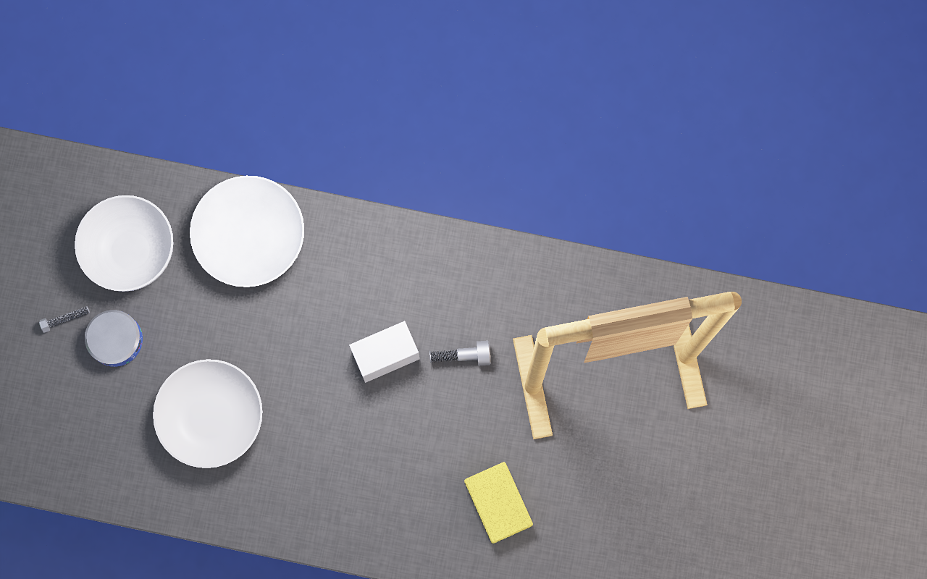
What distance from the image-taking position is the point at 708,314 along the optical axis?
219.6 centimetres

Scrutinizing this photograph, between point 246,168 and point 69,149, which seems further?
point 246,168

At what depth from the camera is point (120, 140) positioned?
11.331 feet

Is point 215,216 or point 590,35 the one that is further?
point 590,35

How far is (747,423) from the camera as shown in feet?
8.674

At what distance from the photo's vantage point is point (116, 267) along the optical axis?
268.7 centimetres

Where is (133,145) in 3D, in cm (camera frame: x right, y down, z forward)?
(-66.7, -29.1, 345.2)

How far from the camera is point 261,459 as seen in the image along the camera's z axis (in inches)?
103.67

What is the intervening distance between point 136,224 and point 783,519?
1109 millimetres

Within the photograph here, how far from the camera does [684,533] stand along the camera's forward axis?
8.566 ft

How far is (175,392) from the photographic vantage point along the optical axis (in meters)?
2.637

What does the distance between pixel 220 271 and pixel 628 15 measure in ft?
4.030

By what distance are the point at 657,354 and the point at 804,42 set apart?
110.1cm

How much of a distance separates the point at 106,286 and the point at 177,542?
83.0 cm

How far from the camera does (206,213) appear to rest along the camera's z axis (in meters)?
2.678

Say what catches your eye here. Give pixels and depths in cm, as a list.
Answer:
- bowl (124, 243): 269.6 cm
- bolt (61, 318): 266.2 cm

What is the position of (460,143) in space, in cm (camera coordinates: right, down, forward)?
(-0.5, -29.5, 345.2)
